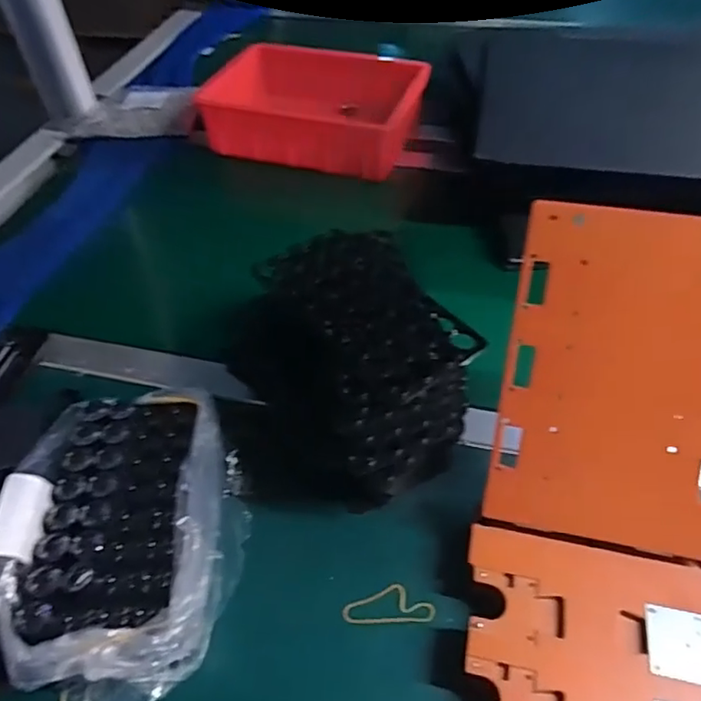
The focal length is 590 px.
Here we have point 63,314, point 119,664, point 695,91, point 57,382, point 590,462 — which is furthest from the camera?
point 695,91

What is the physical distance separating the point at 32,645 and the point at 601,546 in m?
0.40

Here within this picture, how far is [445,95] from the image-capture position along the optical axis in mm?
851

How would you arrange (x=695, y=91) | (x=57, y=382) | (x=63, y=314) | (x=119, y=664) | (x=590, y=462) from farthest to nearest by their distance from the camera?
(x=695, y=91), (x=63, y=314), (x=57, y=382), (x=590, y=462), (x=119, y=664)

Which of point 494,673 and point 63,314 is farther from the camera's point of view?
point 63,314

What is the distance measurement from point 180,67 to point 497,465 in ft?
2.99

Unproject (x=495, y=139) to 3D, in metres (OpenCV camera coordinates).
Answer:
(0.162, -0.235, 0.655)

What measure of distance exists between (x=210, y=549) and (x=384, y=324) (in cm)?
21.7

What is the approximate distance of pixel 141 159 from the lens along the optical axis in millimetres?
850

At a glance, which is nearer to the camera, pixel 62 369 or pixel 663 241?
pixel 663 241

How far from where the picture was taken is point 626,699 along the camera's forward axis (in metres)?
0.37

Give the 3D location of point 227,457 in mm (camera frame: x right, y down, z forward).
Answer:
(-106, 92, 506)

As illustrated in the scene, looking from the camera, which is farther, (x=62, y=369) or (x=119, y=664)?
(x=62, y=369)

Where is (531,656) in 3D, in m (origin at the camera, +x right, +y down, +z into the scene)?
(0.120, 0.203, 0.389)

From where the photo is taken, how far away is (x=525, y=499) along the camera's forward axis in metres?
0.43

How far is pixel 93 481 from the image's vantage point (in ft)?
1.45

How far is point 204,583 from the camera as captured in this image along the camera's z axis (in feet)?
1.40

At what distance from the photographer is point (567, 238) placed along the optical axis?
1.333ft

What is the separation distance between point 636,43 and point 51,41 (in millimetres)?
883

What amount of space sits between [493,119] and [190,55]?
0.63m

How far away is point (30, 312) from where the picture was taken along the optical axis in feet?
2.18

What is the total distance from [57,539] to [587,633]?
37.3 centimetres

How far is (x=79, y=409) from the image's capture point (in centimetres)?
48.9
